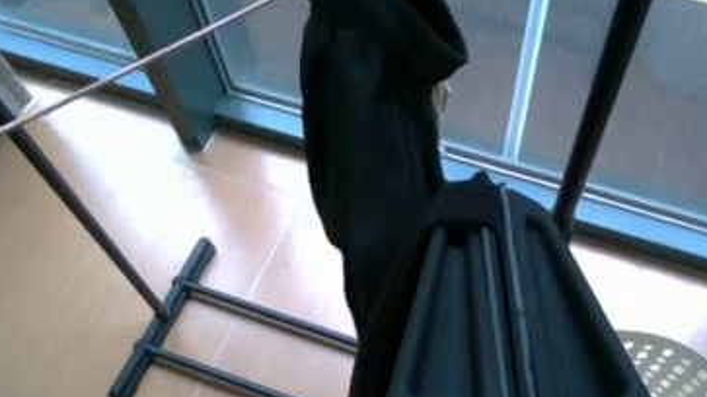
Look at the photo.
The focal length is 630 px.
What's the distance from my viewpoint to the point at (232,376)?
Somewhere near 1332 millimeters.
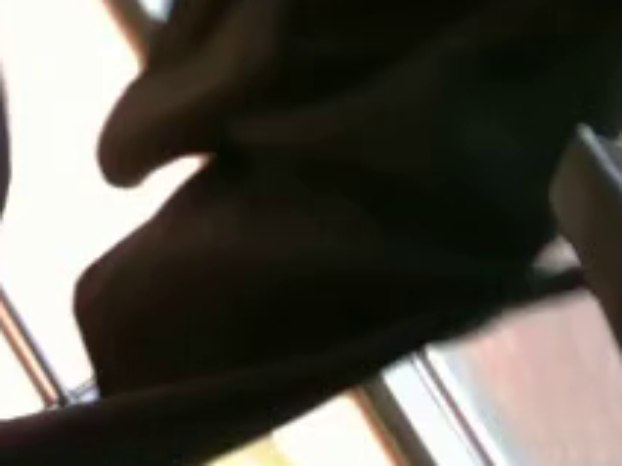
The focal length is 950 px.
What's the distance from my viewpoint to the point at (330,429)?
Somewhere near 1543 millimeters.
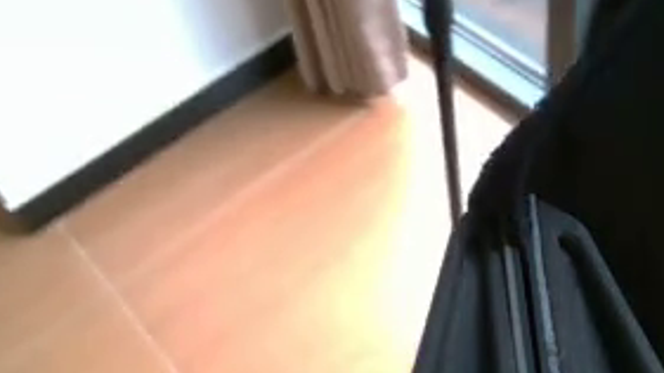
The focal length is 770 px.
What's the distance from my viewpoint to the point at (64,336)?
Somewhere near 1627 millimeters.
